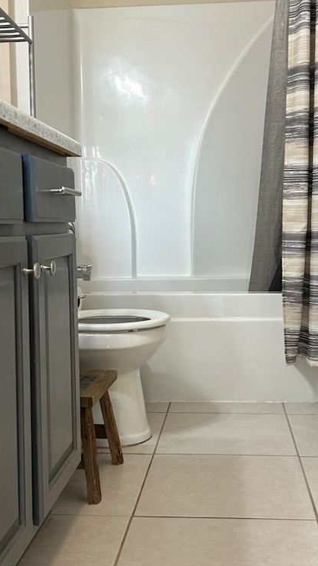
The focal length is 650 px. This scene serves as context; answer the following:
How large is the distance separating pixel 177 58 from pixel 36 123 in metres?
2.29

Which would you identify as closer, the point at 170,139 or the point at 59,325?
the point at 59,325

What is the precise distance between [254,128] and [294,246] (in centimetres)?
116

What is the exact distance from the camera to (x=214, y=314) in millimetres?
2514

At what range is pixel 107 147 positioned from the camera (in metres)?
3.38

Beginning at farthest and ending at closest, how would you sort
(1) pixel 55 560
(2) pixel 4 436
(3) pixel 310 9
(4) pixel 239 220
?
(4) pixel 239 220, (3) pixel 310 9, (1) pixel 55 560, (2) pixel 4 436

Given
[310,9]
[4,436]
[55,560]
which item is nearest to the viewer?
[4,436]

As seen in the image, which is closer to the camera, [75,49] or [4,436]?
[4,436]

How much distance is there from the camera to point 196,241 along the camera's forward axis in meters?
3.32

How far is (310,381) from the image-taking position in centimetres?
247

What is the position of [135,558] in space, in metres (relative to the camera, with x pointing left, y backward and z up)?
(0.05, -1.37, -0.56)

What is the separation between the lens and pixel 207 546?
4.60ft

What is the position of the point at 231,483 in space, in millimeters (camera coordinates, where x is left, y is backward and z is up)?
(-191, -1731, -524)

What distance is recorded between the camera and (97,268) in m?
3.40

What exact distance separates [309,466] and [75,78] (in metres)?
2.37

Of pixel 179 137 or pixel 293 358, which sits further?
pixel 179 137

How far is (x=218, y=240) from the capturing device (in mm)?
3301

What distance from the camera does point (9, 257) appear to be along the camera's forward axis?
1067 millimetres

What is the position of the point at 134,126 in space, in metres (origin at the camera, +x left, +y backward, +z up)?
(0.13, -3.36, 0.81)

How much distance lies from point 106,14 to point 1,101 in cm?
256

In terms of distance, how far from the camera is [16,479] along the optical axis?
3.66 feet

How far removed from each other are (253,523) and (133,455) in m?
0.56

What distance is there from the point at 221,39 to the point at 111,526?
2536mm
